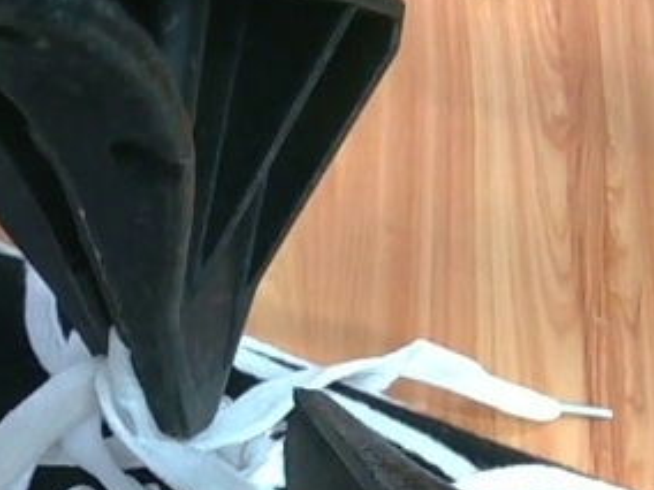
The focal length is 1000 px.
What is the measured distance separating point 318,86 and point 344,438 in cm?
6.0

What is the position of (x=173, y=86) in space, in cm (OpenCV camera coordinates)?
(-1.5, -1.5, 9.6)

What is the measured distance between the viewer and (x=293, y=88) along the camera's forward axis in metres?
0.142

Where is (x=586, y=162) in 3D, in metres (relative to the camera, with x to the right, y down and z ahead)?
(0.084, -0.027, 0.359)

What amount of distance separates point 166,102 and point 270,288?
19.3cm

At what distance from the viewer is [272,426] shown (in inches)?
7.15

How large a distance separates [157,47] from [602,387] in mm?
241

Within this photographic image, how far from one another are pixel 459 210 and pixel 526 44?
0.090 meters

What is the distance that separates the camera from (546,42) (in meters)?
0.391

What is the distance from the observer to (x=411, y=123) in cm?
34.4

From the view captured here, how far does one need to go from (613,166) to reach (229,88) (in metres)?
0.246

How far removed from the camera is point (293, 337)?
0.921 ft

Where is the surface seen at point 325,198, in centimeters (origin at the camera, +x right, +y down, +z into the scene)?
(-0.2, -1.4, 31.4)

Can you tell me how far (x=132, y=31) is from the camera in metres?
0.083

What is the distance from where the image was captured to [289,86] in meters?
0.142

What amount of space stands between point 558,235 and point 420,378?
87 millimetres

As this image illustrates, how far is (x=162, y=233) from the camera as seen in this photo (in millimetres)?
123

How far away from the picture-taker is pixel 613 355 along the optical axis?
313mm
